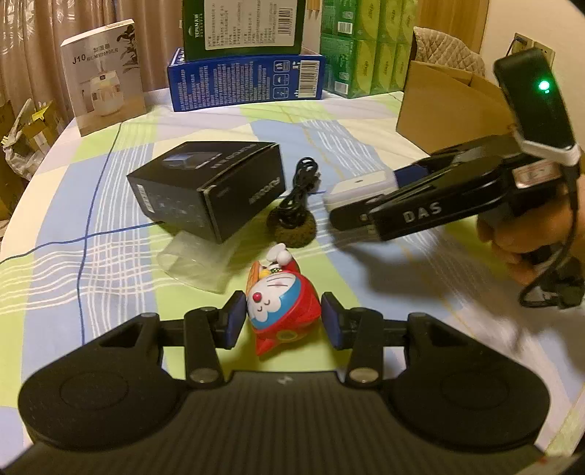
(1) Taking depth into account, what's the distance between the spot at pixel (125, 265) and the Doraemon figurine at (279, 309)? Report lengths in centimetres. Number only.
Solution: 15.2
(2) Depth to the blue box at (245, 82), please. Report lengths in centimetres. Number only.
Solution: 42.0
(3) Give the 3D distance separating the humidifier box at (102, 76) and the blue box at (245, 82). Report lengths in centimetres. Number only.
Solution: 25.4
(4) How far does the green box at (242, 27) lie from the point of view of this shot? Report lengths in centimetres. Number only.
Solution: 34.7
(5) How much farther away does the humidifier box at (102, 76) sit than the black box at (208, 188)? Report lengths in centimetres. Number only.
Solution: 16.5
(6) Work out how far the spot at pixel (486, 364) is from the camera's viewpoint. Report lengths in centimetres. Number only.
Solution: 5.3
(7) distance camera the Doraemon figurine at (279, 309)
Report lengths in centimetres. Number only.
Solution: 13.9
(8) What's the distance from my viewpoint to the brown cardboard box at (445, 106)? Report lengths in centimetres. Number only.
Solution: 30.1
